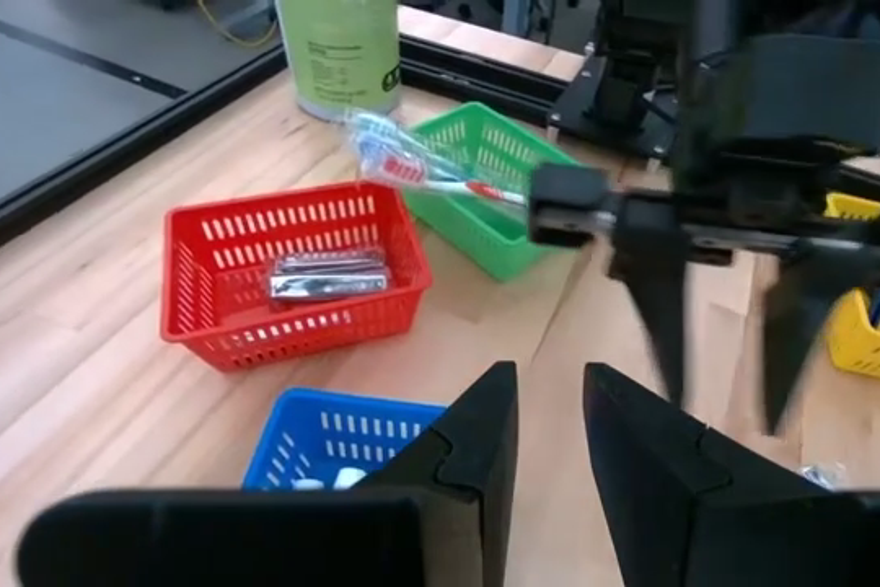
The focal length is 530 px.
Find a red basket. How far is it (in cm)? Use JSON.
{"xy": [334, 220], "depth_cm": 39.2}
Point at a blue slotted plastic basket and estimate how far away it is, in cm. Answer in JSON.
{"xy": [331, 431], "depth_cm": 28.4}
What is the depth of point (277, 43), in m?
0.58
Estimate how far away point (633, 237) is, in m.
0.21
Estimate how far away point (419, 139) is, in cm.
42.2
